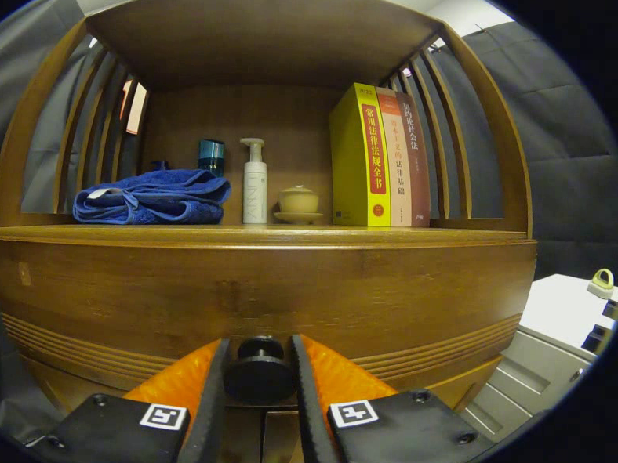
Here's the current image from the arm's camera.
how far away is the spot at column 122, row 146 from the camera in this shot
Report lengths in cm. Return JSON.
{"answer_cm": 40.2}
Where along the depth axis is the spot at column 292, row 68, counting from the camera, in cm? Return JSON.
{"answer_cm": 53.4}
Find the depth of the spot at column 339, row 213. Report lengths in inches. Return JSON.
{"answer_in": 21.7}
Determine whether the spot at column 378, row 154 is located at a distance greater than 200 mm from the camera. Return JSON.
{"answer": true}
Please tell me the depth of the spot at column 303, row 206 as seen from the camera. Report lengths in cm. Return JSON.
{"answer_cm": 53.1}
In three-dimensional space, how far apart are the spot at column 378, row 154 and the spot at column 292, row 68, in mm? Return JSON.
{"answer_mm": 383}
